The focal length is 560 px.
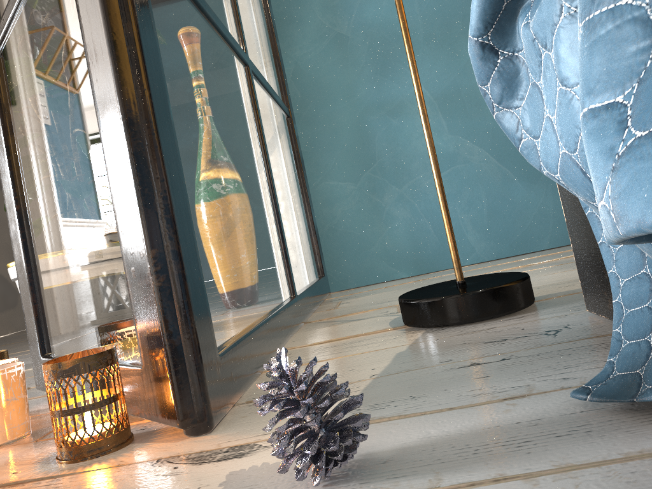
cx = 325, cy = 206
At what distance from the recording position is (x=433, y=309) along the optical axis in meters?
0.91

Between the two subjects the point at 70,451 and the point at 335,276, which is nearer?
the point at 70,451

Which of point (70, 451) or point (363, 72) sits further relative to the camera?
point (363, 72)

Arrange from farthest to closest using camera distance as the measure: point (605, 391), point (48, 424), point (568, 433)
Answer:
point (48, 424)
point (605, 391)
point (568, 433)

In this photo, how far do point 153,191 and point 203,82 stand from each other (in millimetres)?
349

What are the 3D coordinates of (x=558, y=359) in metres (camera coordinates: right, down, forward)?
(0.25, 0.16, 0.60)

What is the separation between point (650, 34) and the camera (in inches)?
6.9

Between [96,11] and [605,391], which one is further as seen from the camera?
[96,11]

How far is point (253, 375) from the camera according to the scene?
2.63ft

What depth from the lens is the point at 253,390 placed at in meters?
0.75

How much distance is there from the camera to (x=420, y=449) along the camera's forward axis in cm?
44

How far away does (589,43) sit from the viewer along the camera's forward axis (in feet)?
0.65

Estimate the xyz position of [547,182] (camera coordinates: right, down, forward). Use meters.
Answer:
(0.75, -0.08, 1.91)

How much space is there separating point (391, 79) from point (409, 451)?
1.68m

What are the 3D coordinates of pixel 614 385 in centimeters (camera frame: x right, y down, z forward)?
(23, 14, 45)

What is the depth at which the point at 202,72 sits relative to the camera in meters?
0.92

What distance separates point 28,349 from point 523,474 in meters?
2.36

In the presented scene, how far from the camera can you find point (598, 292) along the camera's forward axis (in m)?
0.73

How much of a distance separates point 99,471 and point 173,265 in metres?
0.21

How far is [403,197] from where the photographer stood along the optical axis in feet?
6.42

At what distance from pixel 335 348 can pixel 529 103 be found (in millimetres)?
604

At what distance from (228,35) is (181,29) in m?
0.34

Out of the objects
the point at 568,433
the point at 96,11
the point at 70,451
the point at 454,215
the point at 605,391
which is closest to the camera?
the point at 568,433
